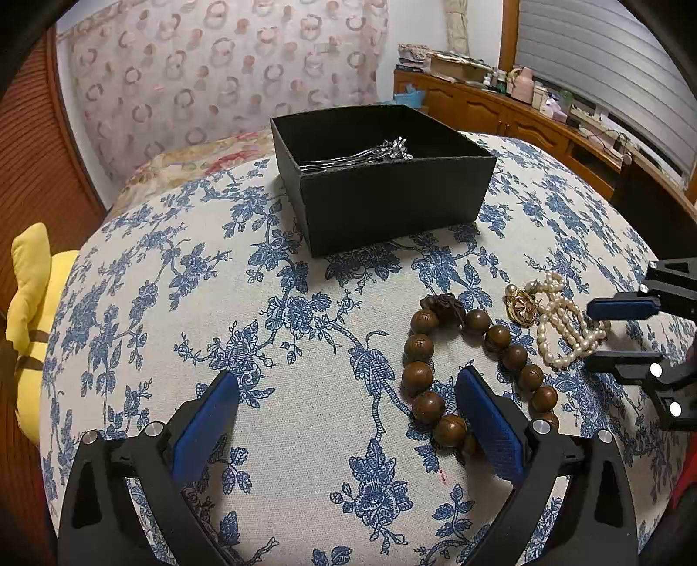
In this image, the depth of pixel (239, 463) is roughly 0.092 m.
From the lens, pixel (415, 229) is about 0.168 m away.
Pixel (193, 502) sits 0.078 m from the camera.
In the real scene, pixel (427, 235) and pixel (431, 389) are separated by 0.104 m, point to point.
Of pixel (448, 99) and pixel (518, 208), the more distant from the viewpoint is pixel (448, 99).
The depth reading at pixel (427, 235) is 0.173 m.
